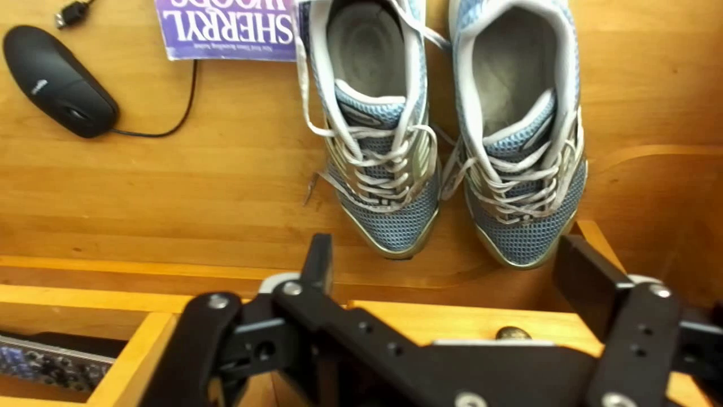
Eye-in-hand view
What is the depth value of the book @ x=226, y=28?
Looks like 31.8 cm.

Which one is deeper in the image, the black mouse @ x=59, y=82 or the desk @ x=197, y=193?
The farther one is the desk.

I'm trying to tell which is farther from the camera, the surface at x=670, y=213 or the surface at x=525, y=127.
Probably the surface at x=670, y=213.

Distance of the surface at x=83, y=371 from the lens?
It's roughly 34.0 cm from the lens.

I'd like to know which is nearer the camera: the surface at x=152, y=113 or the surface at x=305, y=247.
The surface at x=152, y=113 is nearer the lens.

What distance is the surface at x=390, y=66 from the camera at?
It's about 31.0 cm away.

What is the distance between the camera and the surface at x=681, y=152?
The surface at x=681, y=152 sits about 36.5 cm away.

